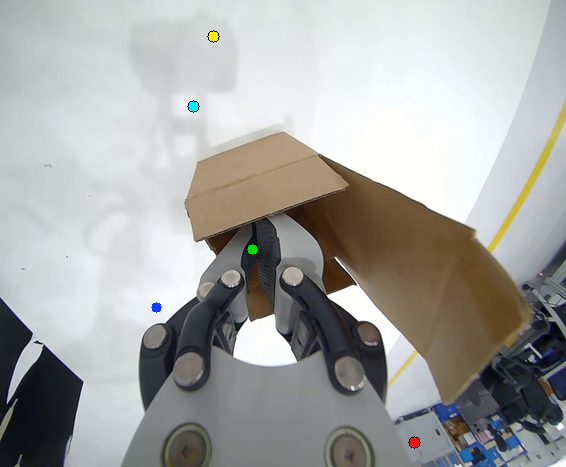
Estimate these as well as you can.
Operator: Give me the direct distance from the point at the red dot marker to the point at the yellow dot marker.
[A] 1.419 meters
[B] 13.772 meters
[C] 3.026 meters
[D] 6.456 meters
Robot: D
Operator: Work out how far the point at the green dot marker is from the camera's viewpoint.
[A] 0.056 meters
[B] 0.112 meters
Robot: B
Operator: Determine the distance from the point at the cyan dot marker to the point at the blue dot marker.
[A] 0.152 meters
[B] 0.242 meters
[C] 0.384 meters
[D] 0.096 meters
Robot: B
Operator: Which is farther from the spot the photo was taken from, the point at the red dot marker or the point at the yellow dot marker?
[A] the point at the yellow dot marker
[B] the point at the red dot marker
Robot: B
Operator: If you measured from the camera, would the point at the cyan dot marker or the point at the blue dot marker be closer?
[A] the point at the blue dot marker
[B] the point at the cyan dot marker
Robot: B
